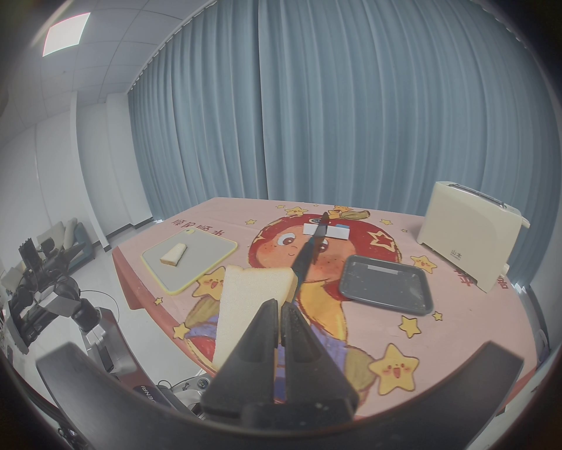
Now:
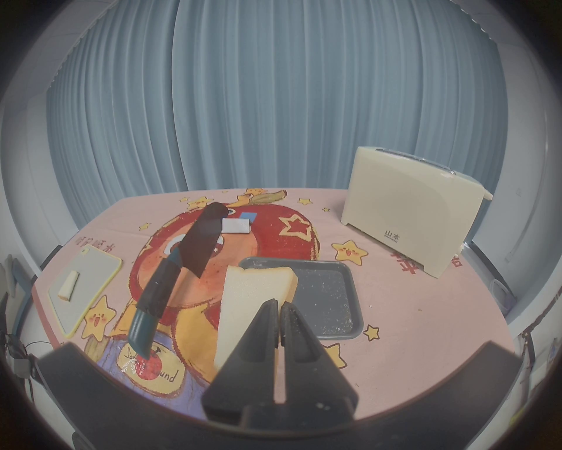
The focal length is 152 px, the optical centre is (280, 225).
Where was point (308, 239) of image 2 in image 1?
[393, 250]
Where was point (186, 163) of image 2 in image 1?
[270, 176]
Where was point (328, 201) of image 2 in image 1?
[406, 224]
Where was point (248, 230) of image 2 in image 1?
[346, 237]
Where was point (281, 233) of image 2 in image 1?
[371, 243]
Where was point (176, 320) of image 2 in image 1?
[300, 289]
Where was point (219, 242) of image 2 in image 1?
[325, 242]
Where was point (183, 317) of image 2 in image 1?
[305, 288]
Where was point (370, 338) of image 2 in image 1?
[436, 319]
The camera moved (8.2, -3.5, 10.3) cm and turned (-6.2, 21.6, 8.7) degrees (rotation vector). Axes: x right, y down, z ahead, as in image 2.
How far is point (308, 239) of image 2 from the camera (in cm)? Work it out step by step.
Match in image 1: (393, 250)
Lens distortion: too large to triangulate
Depth ≈ 27.6 cm
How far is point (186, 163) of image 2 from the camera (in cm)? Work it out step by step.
Match in image 1: (270, 176)
Lens distortion: too large to triangulate
Depth ≈ 88.4 cm
